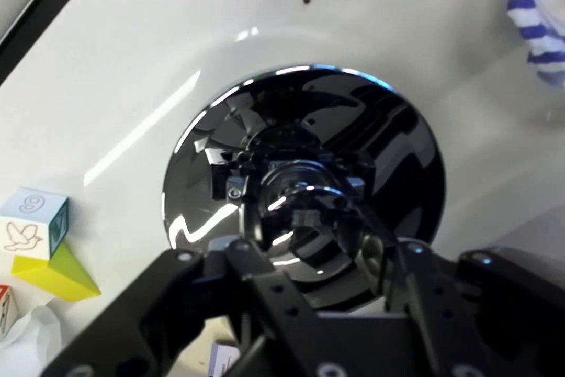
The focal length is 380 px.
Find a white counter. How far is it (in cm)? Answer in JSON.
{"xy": [116, 88], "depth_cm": 20.8}
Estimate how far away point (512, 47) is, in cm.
19.3
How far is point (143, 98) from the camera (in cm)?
21.0
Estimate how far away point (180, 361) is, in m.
0.335
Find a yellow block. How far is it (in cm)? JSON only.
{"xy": [55, 275], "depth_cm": 25.6}
